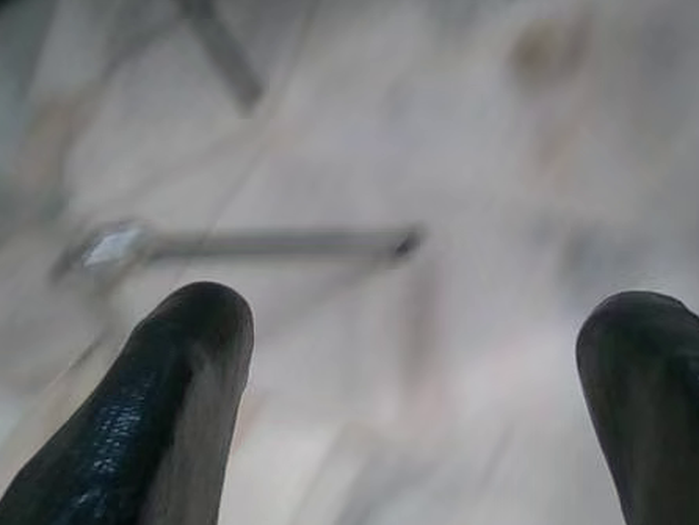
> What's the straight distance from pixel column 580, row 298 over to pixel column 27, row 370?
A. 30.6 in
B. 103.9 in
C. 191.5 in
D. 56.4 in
A
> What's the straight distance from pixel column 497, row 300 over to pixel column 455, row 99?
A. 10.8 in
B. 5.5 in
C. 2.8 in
A
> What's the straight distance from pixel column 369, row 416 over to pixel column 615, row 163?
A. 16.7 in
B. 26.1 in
A
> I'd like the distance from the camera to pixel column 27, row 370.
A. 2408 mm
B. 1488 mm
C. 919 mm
C
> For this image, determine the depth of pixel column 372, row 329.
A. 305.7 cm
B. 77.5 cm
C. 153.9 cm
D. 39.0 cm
B
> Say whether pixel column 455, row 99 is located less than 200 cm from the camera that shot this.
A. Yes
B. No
A
